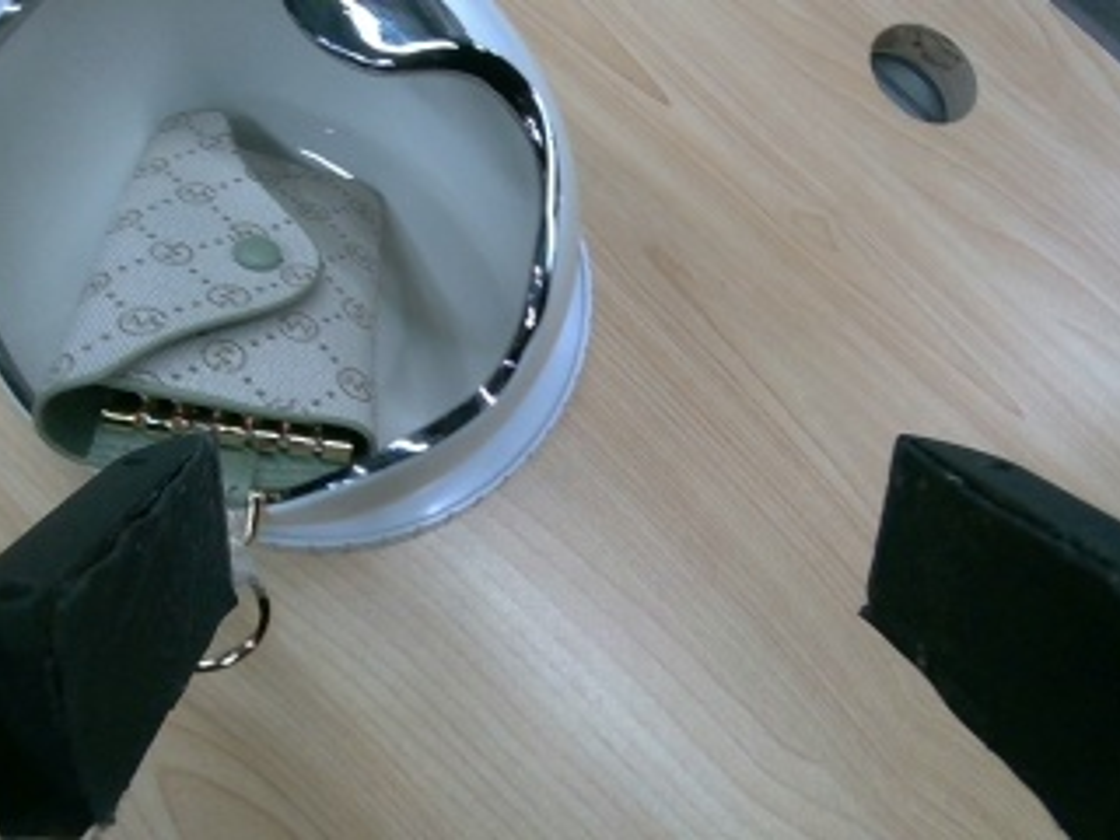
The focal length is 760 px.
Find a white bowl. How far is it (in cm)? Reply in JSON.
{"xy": [428, 68], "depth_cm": 13.7}
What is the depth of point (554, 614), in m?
0.230
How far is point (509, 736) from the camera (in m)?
0.219
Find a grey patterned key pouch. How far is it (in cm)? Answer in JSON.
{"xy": [222, 330], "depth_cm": 15.4}
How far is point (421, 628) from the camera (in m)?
0.223
